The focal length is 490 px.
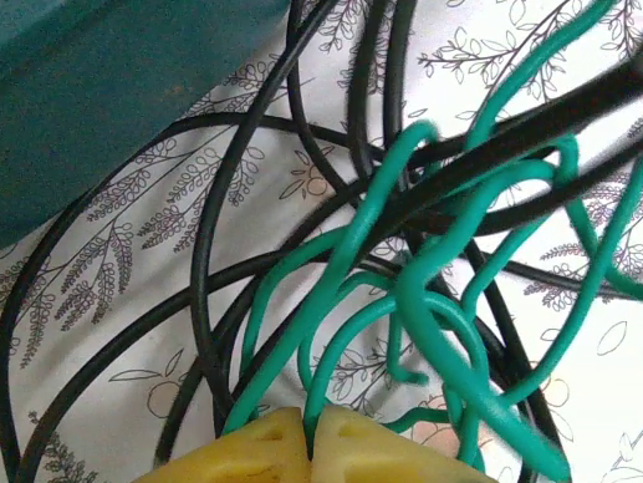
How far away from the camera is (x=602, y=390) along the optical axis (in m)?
0.12

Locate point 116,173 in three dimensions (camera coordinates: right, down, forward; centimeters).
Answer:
(-5.2, -1.7, 12.2)

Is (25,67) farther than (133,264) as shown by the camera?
No

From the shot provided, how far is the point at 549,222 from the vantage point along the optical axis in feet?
0.42

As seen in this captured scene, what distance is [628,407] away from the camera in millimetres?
116

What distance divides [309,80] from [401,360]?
7.7 centimetres

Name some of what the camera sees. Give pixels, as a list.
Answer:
- green cable (495, 416)

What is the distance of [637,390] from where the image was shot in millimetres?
118

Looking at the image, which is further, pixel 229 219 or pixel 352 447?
pixel 229 219

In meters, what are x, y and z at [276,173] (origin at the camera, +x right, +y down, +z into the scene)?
(-0.012, -0.017, 0.125)

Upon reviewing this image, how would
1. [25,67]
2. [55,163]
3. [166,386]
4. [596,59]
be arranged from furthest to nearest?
[596,59]
[166,386]
[55,163]
[25,67]

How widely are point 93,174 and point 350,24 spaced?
8.1cm

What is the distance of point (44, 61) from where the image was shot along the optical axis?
0.06 m

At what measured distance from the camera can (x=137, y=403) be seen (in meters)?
0.11

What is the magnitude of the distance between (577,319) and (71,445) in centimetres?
11.3

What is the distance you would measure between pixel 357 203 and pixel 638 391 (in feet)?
0.27

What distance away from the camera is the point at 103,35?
69mm

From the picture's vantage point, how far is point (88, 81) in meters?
0.07
